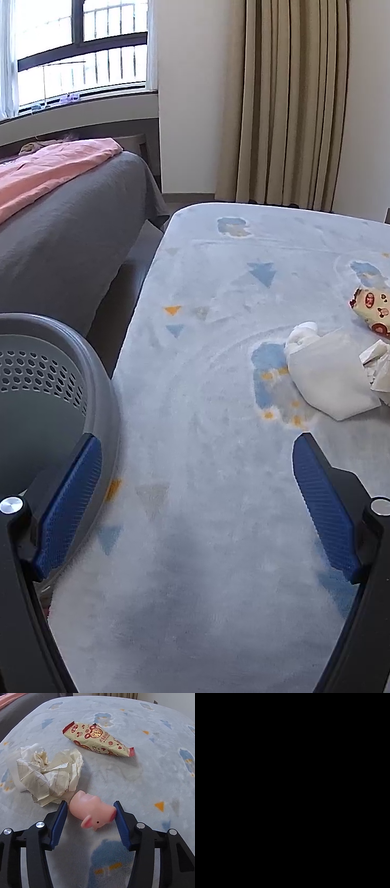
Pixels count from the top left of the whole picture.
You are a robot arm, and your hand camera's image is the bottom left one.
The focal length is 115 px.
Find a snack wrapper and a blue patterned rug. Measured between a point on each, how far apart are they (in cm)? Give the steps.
Snack wrapper: at (98, 739), depth ≈ 16.9 cm
Blue patterned rug: at (146, 780), depth ≈ 14.9 cm
Difference in the image plane ≈ 9.2 cm
Depth difference = 16.9 - 14.9 = 2.0 cm
Distance = sqrt(difference in the image plane^2 + depth difference^2) = sqrt(9.2^2 + 2.0^2) = 9.4 cm
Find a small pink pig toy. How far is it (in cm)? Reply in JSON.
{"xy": [90, 812], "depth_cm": 10.1}
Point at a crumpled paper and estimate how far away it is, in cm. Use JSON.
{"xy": [51, 772], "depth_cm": 11.3}
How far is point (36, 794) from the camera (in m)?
0.11
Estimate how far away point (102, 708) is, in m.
0.31
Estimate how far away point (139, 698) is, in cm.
128.7
